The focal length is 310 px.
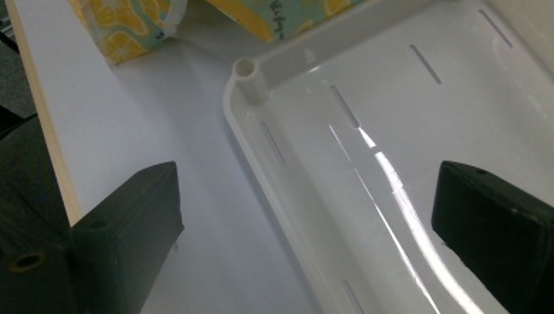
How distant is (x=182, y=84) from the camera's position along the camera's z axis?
235 mm

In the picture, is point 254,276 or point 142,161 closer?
point 254,276

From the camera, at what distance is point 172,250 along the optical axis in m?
0.207

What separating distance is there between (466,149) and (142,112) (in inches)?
9.01

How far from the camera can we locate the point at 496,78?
0.205 metres

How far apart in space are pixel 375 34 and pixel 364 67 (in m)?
0.027

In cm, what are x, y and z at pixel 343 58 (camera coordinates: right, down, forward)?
(4.7, -7.0, 22.1)

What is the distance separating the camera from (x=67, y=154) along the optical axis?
237mm

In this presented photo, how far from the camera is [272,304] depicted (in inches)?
7.51

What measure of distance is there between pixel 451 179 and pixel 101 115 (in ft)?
0.798

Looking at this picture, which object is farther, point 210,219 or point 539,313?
point 210,219

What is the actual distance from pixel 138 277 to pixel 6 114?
593 millimetres

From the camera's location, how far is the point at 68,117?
0.244m

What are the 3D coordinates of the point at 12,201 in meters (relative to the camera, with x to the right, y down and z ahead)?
(-0.290, 0.048, 0.336)

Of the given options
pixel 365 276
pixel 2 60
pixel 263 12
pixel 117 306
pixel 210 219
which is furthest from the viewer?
pixel 2 60

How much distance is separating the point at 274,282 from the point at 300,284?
0.053 ft

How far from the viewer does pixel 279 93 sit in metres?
0.221

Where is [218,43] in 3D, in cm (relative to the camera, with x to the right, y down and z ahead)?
(-4.5, -8.8, 23.9)

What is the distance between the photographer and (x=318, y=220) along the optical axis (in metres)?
0.198

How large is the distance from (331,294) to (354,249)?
0.031 metres

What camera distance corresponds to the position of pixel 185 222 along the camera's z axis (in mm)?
211

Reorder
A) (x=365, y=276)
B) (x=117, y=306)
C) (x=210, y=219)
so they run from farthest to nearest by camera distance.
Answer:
(x=210, y=219) → (x=365, y=276) → (x=117, y=306)
